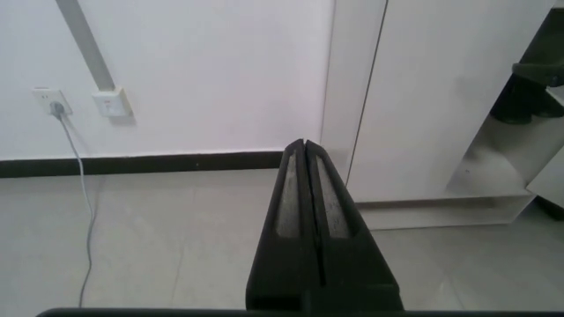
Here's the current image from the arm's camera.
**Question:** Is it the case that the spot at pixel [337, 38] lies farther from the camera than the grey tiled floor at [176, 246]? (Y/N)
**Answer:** N.

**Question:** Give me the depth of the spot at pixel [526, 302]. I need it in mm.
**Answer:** 594 millimetres.

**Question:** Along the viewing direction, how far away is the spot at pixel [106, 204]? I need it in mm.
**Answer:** 722 millimetres.

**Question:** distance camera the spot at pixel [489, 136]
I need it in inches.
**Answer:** 28.3 inches.

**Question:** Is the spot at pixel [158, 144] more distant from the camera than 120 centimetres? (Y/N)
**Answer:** N.

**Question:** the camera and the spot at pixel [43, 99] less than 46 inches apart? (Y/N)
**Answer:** Y.

